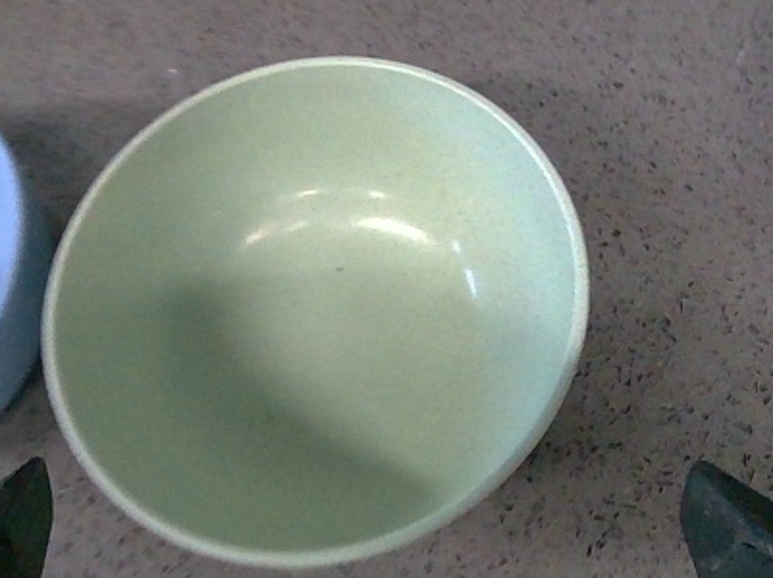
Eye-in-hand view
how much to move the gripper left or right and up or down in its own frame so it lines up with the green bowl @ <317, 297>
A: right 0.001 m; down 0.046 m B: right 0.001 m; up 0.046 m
A
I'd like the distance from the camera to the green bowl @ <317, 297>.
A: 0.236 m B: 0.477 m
A
